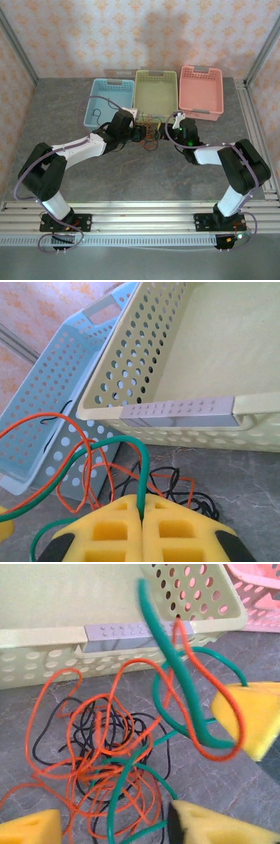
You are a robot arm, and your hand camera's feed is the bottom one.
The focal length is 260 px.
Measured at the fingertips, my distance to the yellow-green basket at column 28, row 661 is 11.8 centimetres.
